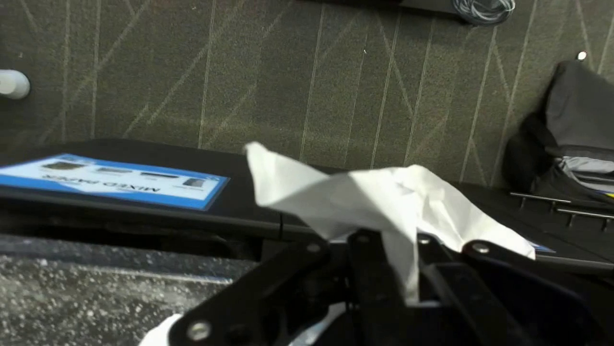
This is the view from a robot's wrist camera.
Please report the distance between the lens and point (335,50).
104.6 cm
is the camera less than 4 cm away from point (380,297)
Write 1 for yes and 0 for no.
0
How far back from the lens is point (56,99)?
101.9 cm
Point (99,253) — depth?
24.3 cm
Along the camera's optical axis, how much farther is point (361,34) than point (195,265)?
79.8 cm
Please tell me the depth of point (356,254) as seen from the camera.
11.2 cm
